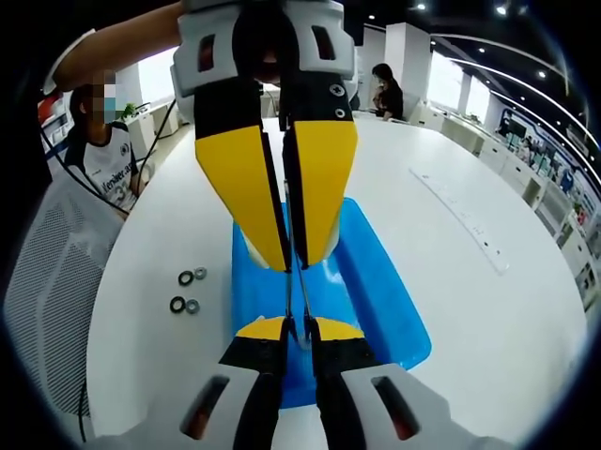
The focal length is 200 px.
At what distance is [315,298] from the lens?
17.3cm

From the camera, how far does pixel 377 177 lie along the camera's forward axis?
1.123 ft

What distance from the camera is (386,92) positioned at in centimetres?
155.8

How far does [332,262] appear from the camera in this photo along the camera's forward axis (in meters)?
0.202

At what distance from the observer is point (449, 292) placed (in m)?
0.174

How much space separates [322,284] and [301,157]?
0.150 meters

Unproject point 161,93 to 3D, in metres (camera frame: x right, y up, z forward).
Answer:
(-3.062, 2.916, 2.682)

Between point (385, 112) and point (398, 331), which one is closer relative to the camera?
point (398, 331)

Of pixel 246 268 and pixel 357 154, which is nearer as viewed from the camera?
pixel 246 268

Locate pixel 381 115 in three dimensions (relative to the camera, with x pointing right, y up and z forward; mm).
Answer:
(846, 1205, 1758)

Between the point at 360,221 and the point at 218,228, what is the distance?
0.171 m

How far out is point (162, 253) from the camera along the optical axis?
0.202m

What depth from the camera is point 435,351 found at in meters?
0.129

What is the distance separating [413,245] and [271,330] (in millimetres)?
213

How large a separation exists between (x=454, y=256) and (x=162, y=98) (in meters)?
5.006

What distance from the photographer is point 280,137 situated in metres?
0.476

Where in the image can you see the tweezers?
[289, 289]
